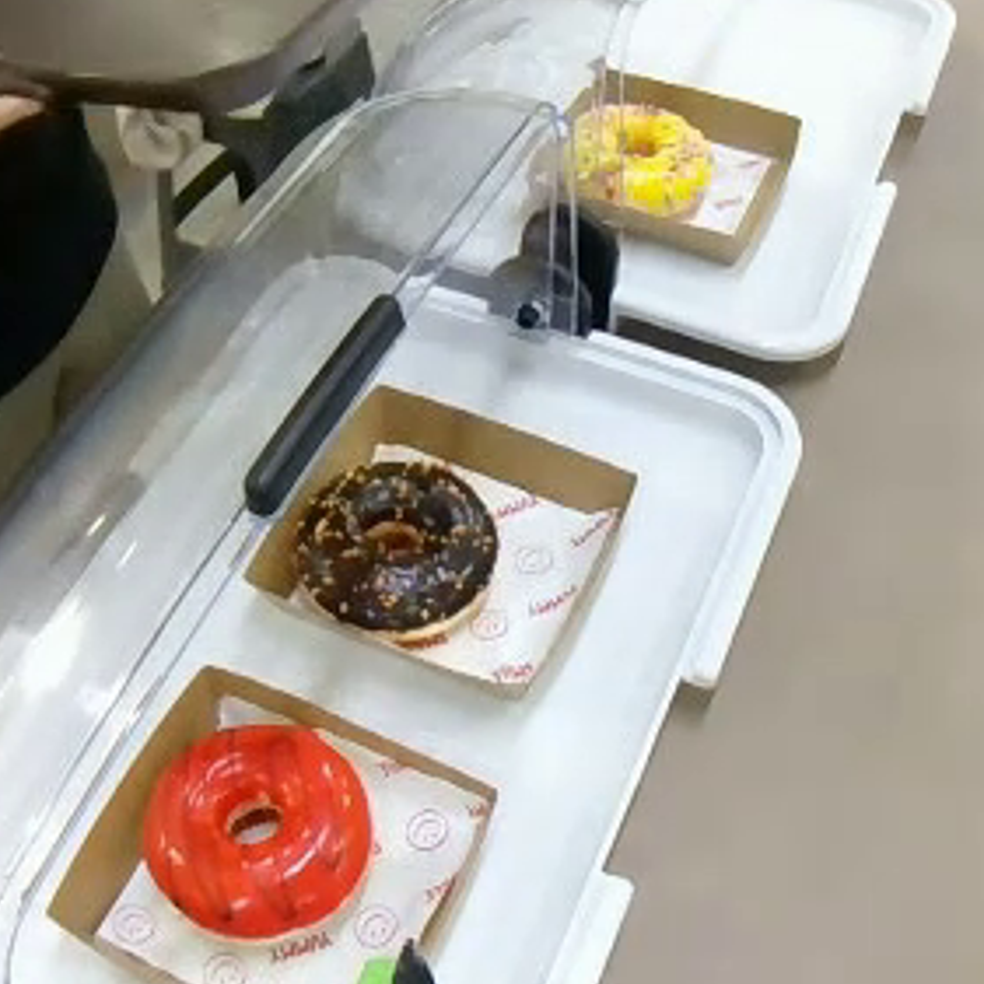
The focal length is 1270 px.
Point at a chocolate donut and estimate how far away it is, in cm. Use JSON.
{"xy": [400, 544], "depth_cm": 57.0}
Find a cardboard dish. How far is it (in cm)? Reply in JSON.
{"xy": [740, 127], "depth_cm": 79.3}
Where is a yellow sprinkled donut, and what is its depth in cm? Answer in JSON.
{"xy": [642, 159], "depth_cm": 74.8}
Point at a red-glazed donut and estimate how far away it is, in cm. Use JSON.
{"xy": [236, 782], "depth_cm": 48.6}
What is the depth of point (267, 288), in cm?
46.4
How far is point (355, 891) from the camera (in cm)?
48.5
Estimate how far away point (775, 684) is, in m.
0.59
